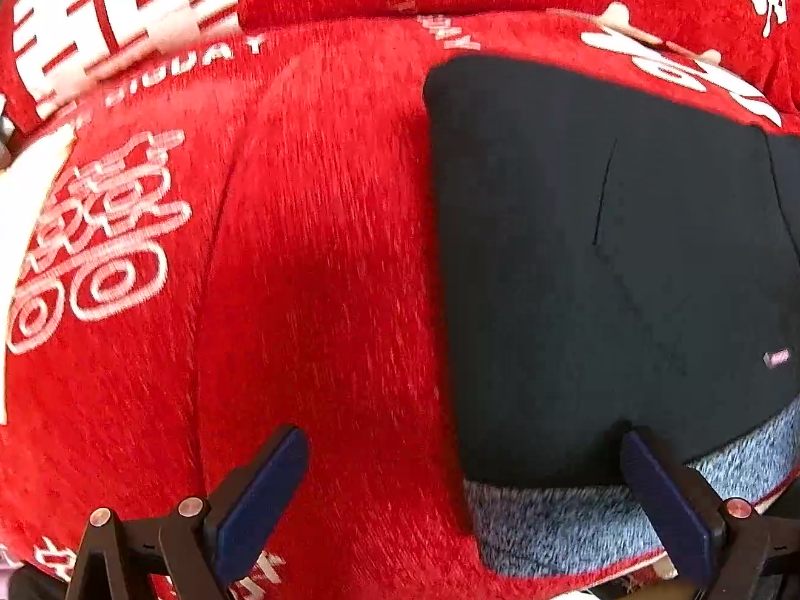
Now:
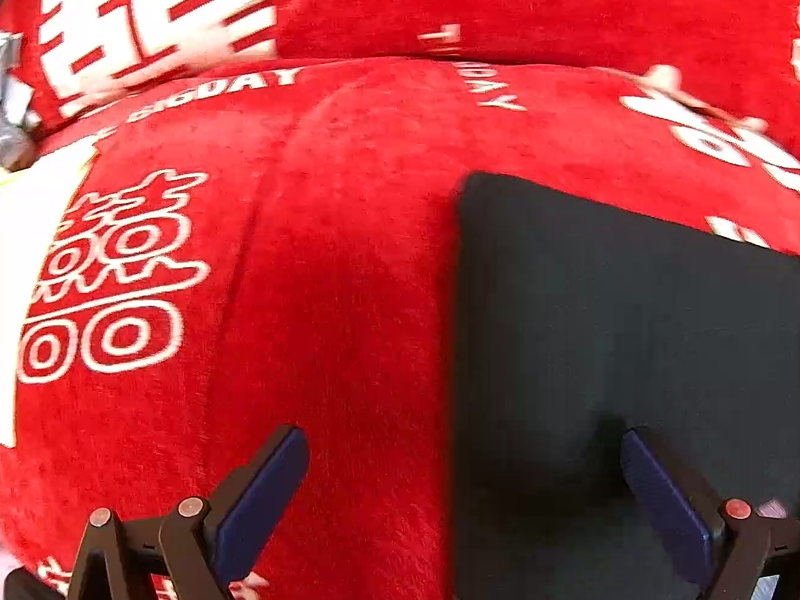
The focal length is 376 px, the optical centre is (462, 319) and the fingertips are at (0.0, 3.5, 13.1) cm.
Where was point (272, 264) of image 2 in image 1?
[252, 203]
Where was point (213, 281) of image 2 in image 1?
[196, 221]
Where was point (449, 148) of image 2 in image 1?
[414, 79]
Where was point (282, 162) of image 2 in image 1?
[257, 115]
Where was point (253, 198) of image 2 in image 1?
[230, 147]
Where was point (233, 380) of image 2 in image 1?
[220, 313]
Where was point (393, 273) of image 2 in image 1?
[374, 196]
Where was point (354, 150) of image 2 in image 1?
[324, 93]
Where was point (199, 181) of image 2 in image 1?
[178, 140]
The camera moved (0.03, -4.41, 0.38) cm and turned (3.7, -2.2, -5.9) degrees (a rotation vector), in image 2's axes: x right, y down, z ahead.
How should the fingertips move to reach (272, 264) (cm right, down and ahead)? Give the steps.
In image 1: (252, 203)
Lens distortion: too large to triangulate
Depth by eye ≈ 20.5 cm
Right of the camera ≈ -11.5 cm
Down from the camera ≈ -3.3 cm
From the fingertips = (right, down, depth) - fingertips = (-11.5, -3.3, 20.5) - (0.0, 3.5, 13.1) = (-11.5, -6.8, 7.4) cm
Between the fingers? no
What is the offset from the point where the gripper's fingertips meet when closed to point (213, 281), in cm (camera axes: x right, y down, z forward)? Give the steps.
In image 1: (196, 221)
Lens distortion: too large to triangulate
Depth by eye ≈ 19.7 cm
Right of the camera ≈ -15.6 cm
Down from the camera ≈ -2.4 cm
From the fingertips = (right, down, depth) - fingertips = (-15.6, -2.4, 19.7) - (0.0, 3.5, 13.1) = (-15.6, -5.9, 6.6) cm
Between the fingers? no
